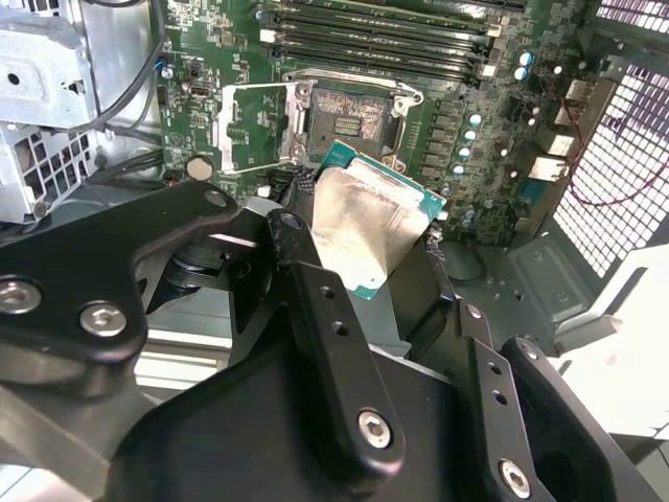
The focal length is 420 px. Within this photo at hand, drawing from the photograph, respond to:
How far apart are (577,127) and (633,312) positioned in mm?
120

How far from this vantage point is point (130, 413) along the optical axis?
0.203 ft

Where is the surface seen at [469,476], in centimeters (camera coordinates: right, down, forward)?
(2.2, 3.6, 6.6)

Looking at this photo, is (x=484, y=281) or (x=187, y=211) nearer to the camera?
(x=187, y=211)

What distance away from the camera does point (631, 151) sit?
240mm

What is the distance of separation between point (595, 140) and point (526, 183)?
0.066 metres

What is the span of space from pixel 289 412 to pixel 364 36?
0.890ft

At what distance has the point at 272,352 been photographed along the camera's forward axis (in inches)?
2.98

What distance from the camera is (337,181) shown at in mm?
136

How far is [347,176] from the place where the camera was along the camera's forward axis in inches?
5.35

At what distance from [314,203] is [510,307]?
222 millimetres

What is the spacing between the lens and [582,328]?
0.247m

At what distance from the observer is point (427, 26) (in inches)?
10.71

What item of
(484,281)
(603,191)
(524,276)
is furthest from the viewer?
(484,281)

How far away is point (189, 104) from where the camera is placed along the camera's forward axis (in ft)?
1.011

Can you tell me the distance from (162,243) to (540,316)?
258mm

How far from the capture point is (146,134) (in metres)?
0.339

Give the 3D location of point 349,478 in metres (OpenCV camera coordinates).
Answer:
(0.002, 0.032, 0.058)

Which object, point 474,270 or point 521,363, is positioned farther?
point 474,270

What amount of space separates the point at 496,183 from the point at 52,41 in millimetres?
311

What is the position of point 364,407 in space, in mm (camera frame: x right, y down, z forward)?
(5, 24, 64)

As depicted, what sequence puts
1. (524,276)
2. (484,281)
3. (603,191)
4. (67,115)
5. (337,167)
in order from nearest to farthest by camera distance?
1. (337,167)
2. (67,115)
3. (603,191)
4. (524,276)
5. (484,281)

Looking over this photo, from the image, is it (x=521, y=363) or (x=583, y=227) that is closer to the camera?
(x=521, y=363)
